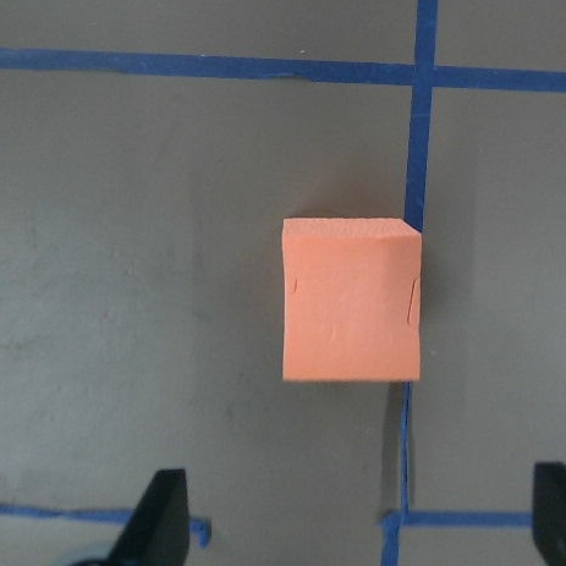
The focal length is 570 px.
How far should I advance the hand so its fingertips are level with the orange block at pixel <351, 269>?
7.8cm

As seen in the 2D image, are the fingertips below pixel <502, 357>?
yes

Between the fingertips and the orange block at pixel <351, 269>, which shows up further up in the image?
the orange block at pixel <351, 269>

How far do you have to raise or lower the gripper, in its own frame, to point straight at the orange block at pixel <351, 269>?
5.2cm up

